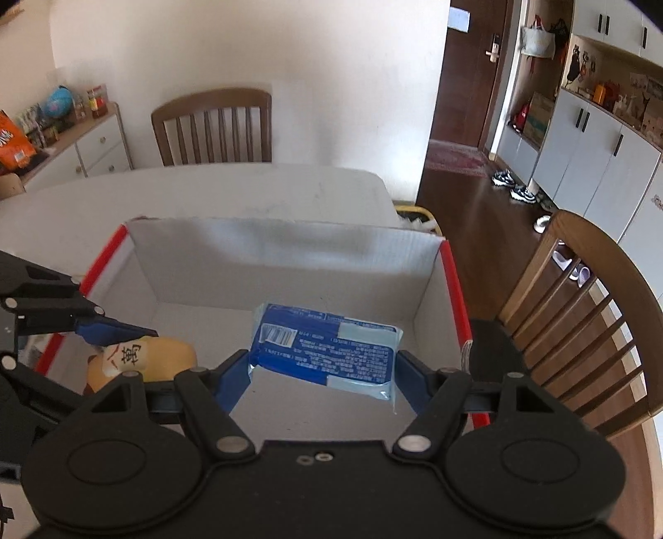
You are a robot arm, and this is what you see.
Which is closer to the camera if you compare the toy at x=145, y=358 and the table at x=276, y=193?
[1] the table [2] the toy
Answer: [2] the toy
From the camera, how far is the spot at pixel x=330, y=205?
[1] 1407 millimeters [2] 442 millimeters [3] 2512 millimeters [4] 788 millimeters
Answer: [2] 442 millimeters
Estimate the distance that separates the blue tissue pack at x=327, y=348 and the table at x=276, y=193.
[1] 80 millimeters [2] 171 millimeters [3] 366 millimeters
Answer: [3] 366 millimeters
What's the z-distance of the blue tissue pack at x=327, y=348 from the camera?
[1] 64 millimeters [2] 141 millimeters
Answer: [2] 141 millimeters
